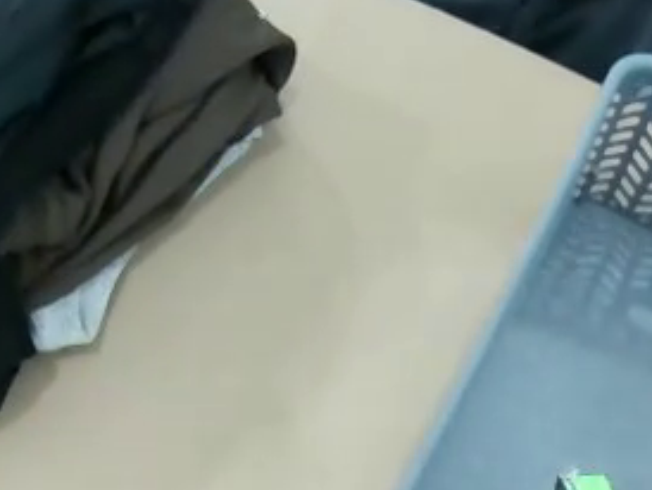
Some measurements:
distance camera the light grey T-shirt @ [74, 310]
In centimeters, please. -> The depth is 45.0 cm.
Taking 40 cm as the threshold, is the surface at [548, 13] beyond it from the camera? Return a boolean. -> True
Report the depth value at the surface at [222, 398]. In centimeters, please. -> It's about 45.3 cm away.
